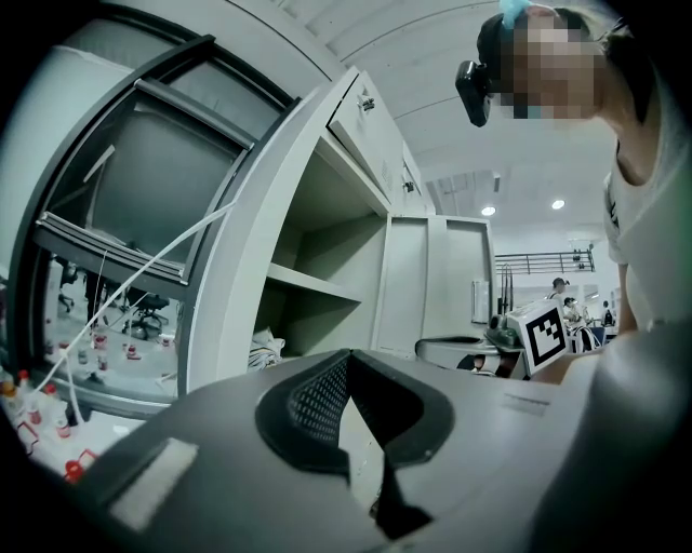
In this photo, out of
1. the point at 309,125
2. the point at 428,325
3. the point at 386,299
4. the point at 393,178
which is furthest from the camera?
the point at 393,178

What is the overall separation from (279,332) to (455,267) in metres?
0.601

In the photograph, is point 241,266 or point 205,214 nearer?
point 241,266

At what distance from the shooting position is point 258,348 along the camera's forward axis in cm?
25.6

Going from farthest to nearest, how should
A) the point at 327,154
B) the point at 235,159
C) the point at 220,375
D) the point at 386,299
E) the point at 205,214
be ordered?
the point at 235,159 → the point at 205,214 → the point at 386,299 → the point at 327,154 → the point at 220,375

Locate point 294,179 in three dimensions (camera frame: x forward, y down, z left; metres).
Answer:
(0.181, -0.118, 0.066)

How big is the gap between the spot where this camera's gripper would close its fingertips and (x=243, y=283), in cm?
11.8

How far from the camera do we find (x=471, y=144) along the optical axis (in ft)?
3.762

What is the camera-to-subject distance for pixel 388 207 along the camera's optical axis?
38.7cm

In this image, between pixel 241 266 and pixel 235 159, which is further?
pixel 235 159

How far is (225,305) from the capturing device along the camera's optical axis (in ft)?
0.431

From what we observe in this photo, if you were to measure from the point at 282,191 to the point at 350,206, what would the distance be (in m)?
0.273

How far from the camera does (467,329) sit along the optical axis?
28.0cm

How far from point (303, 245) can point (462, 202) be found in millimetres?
5831

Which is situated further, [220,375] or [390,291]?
[390,291]

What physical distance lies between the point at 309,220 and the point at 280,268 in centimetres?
35.0

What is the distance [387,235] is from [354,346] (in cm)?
27.6

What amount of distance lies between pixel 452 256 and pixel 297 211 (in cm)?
44.8

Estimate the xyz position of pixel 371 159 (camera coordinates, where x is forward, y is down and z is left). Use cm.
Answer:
(30.7, -24.8, -5.1)

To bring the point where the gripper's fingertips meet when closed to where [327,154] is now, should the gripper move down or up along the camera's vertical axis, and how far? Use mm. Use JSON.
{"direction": "up", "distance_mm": 262}

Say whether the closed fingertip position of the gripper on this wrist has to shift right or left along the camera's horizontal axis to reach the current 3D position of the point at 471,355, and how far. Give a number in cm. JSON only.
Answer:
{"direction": "right", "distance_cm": 14.1}

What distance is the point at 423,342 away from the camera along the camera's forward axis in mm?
197

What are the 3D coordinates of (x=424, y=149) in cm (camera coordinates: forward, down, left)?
(144.4, -137.9, -84.9)

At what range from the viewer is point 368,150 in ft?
0.965

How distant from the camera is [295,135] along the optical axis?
196mm

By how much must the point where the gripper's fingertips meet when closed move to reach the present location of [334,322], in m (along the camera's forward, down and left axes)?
(0.312, 0.076, 0.042)

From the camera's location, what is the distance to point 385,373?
0.074m
